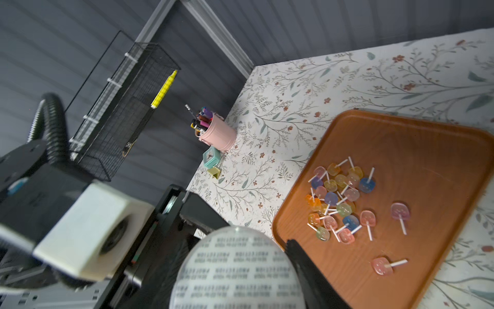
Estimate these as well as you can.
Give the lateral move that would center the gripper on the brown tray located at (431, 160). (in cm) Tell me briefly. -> 28.4cm to the right, more or less.
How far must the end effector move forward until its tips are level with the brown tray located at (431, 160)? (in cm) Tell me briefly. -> 16.4cm.
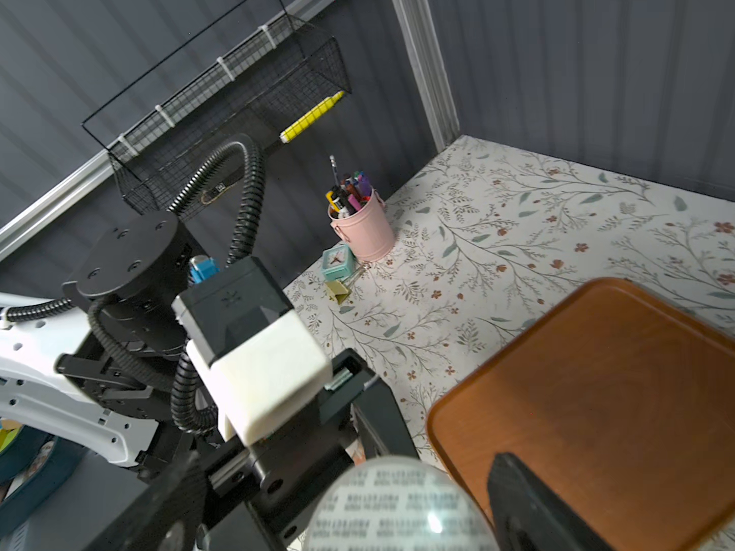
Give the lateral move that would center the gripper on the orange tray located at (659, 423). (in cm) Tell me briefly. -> 29.8cm to the right, more or less.
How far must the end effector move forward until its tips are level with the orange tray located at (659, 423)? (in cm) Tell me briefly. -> 17.8cm.
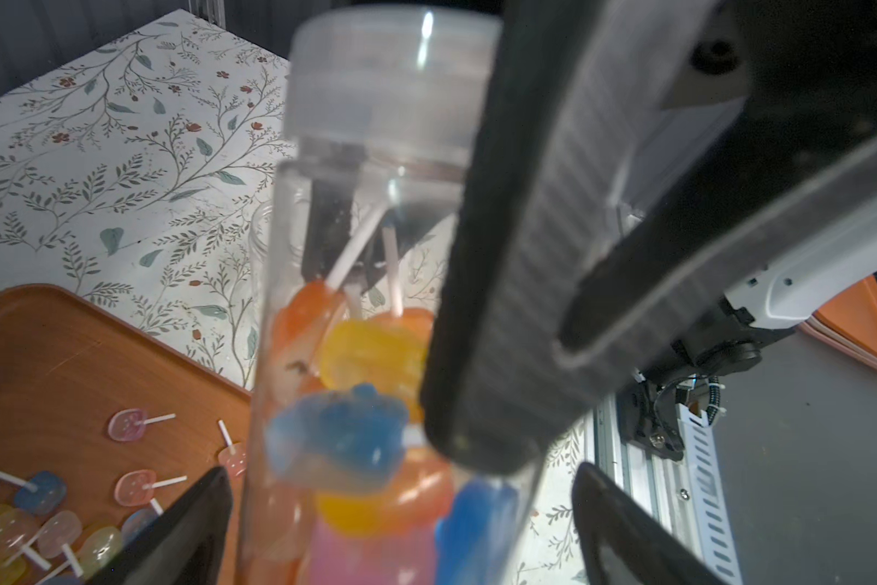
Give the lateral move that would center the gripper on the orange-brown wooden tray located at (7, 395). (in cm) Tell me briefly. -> 27.4cm to the left, more or less.
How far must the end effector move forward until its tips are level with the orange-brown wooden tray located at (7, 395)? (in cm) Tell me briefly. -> 13.1cm.
